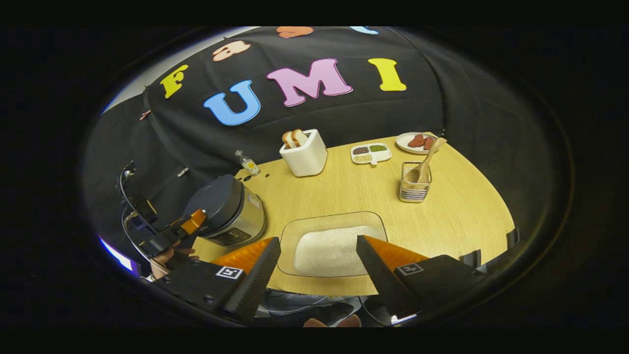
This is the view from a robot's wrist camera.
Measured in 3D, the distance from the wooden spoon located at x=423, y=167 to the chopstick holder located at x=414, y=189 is 0.069 m.
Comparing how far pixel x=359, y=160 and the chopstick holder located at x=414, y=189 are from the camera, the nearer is the chopstick holder located at x=414, y=189.
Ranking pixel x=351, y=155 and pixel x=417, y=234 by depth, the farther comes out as pixel x=351, y=155.
